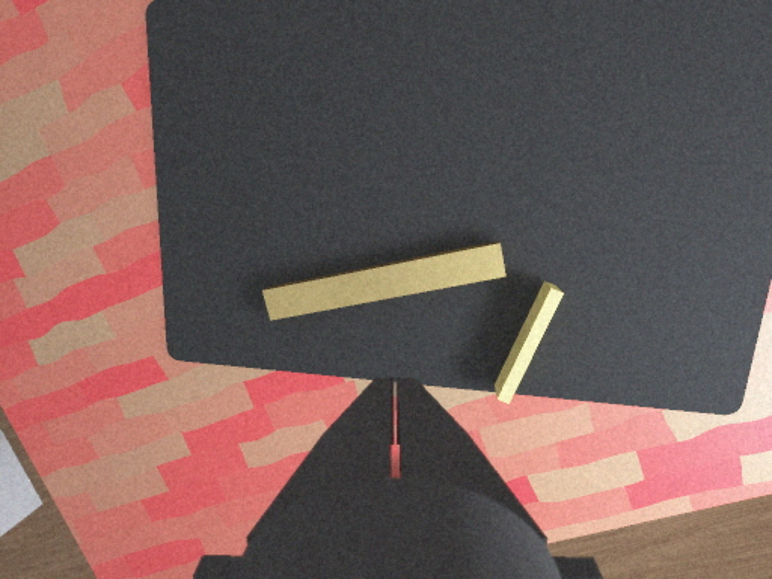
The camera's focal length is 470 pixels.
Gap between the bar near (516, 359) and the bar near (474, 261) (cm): 3
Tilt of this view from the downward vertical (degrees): 15
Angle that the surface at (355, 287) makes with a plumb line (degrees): 90
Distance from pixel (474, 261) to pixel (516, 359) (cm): 7
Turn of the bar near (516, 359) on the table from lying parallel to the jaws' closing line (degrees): 69
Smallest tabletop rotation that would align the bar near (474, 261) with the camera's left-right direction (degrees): 13
